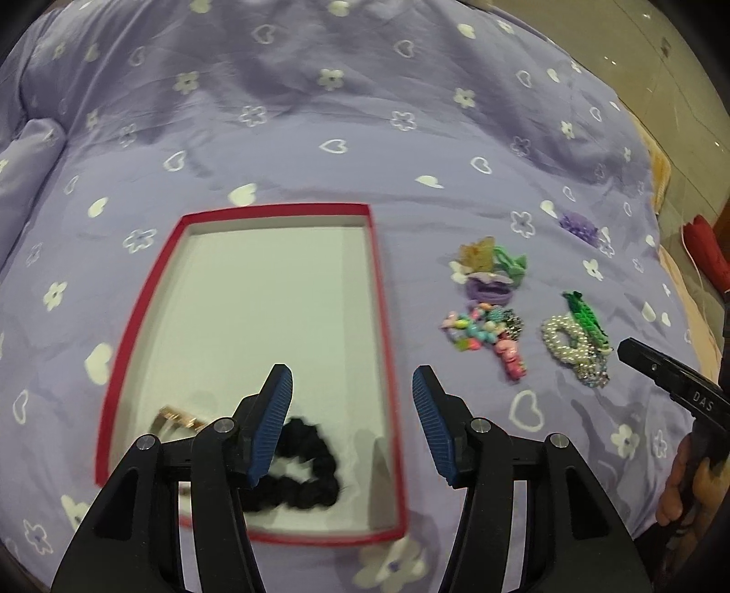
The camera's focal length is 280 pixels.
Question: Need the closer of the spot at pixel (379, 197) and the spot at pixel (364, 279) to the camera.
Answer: the spot at pixel (364, 279)

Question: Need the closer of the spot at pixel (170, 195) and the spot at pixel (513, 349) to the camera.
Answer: the spot at pixel (513, 349)

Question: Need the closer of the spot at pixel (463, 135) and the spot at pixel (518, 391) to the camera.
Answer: the spot at pixel (518, 391)

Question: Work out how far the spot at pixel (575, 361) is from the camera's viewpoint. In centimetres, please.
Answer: 21.2 centimeters

